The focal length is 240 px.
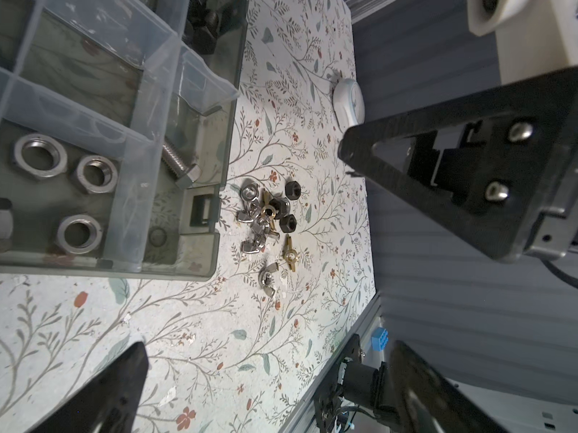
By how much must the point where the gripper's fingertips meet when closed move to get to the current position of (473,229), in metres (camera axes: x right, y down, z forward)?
(0.085, -0.046, 0.014)

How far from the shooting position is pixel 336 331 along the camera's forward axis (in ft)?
1.587

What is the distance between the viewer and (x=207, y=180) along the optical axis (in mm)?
210

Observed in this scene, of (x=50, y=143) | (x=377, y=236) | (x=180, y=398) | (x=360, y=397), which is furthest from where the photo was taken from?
(x=377, y=236)

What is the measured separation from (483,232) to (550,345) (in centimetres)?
69.7

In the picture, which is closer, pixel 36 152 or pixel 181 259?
pixel 36 152

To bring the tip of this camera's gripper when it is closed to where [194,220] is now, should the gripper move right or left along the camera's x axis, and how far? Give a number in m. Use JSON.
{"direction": "left", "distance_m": 0.073}

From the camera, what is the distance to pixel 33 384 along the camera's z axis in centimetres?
13.1

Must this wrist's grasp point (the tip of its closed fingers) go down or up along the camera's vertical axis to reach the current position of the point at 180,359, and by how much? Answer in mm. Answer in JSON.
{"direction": "down", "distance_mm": 69}

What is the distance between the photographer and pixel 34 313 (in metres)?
0.133

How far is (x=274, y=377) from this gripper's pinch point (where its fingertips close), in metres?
0.270

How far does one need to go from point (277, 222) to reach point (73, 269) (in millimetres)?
249

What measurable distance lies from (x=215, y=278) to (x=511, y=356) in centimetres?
71.6

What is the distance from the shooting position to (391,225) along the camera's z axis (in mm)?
696

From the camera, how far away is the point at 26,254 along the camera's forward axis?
13.0 cm

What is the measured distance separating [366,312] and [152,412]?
549 mm

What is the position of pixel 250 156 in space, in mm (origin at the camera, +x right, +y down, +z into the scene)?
(-49, -69, 300)

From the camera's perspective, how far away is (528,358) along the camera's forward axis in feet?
1.917

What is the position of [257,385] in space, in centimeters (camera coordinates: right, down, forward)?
(-3.9, 19.2, 29.2)

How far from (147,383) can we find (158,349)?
0.023m

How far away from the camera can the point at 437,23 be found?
1.935 feet

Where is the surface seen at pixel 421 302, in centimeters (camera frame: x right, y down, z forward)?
(35.0, 21.6, 68.4)

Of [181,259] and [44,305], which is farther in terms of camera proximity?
[181,259]

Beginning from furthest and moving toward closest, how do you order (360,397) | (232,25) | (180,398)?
(360,397) > (232,25) > (180,398)

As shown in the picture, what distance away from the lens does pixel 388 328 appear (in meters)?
0.741

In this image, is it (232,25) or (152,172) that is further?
(232,25)

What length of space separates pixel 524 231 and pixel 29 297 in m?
0.248
